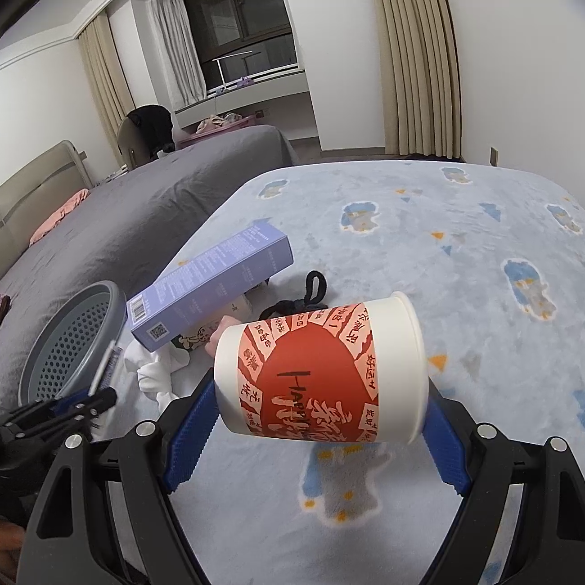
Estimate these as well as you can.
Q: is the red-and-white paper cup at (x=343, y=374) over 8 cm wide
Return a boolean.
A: False
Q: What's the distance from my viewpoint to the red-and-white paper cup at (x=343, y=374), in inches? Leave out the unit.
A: 3.7
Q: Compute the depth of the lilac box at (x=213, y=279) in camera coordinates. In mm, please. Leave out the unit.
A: 206
